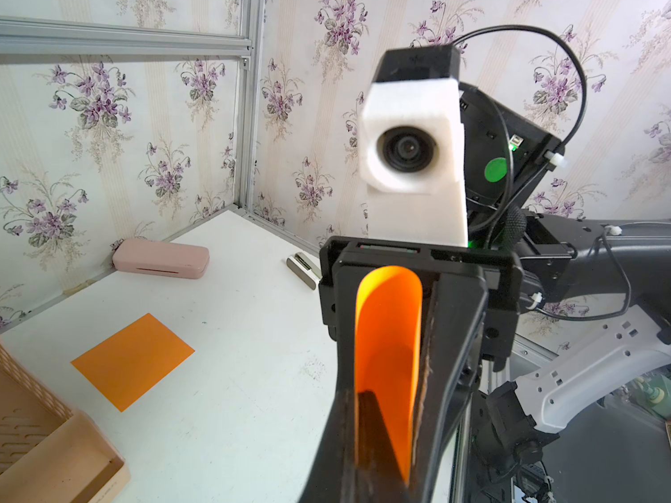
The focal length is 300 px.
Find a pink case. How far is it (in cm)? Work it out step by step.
Pixel: (160, 257)
Endpoints: (159, 275), (162, 241)
Size in the image = √((162 − 159)² + (275 − 241)²) = 34 px
Real size ≈ 7.1 cm
Distance from the camera = focal length × real size ÷ size in the image = 300 × 7.1 ÷ 34 = 62.6 cm
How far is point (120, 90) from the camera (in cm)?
51.7
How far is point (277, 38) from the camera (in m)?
0.699
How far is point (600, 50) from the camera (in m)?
0.505
